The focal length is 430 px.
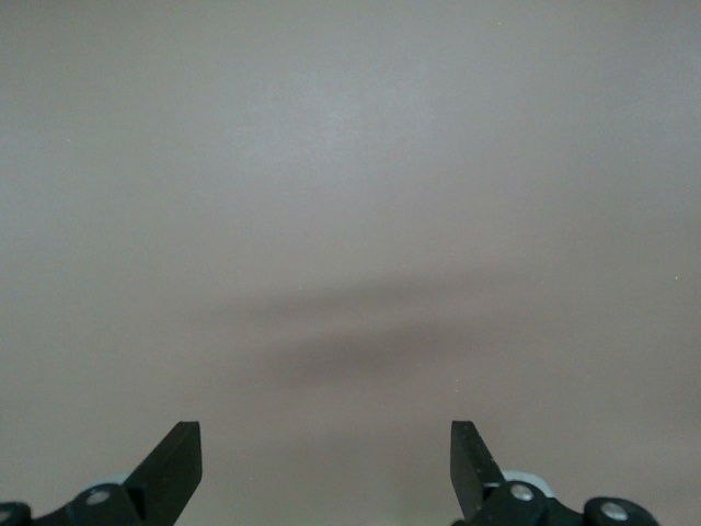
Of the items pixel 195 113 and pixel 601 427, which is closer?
pixel 195 113

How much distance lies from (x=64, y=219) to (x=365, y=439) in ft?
1.713

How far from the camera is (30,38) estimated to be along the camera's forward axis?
0.525m

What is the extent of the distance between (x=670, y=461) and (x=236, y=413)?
662mm

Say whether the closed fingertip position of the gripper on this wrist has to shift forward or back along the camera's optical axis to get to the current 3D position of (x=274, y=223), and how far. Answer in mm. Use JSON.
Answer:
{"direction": "forward", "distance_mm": 406}

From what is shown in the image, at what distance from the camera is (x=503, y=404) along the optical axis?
0.622 meters

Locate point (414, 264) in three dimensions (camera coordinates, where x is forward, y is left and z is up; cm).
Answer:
(58.3, -8.3, 0.4)

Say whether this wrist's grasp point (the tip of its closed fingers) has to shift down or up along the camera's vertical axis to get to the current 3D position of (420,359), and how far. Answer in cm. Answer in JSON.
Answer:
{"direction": "down", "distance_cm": 7.0}

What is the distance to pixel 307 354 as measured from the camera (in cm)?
60.5

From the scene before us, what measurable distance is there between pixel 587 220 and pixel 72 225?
2.290ft

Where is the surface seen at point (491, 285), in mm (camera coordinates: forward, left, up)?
(590, -191, -25)

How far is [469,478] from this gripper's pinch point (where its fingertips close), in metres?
0.059

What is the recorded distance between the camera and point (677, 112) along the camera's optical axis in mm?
550

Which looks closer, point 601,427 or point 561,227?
point 561,227

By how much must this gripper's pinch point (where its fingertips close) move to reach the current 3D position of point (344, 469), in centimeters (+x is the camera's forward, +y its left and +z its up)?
(47.5, 0.4, -24.3)

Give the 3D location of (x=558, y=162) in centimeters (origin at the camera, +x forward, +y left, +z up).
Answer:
(56.0, -27.1, 13.9)

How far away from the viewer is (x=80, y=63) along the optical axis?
53.1 centimetres

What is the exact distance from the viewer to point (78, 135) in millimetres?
547

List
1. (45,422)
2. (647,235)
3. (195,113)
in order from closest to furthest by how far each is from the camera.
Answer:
(195,113)
(647,235)
(45,422)

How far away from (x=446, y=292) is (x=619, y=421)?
13.18 inches

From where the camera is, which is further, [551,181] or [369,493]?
[369,493]

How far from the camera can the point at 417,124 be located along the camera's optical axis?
550 mm

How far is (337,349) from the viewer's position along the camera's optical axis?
604 millimetres

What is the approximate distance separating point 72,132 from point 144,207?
0.129 meters

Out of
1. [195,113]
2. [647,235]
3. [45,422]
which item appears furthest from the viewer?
[45,422]

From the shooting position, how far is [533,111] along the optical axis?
21.58 inches

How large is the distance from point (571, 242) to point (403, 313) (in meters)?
0.250
